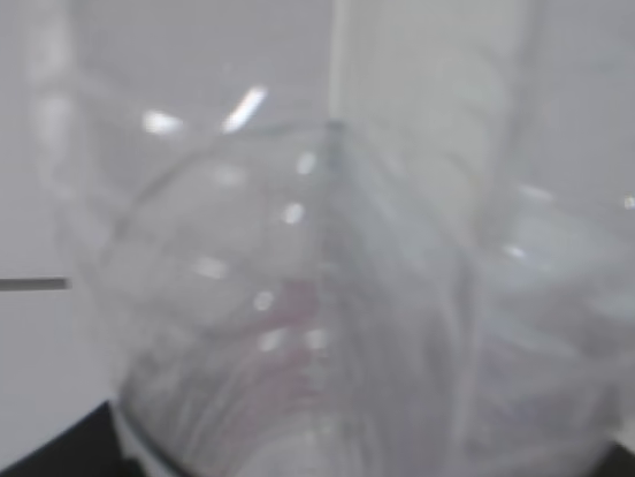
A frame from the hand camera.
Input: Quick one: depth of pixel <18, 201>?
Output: Maybe 36 centimeters.
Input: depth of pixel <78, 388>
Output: 35 centimeters, roughly.
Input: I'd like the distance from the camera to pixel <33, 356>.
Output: I'd say 35 centimeters.
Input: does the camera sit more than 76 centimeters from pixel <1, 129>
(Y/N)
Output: N
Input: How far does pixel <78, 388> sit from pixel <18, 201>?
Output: Just about 12 centimeters.
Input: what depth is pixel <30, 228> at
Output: The camera is 36 centimeters from pixel <30, 228>.
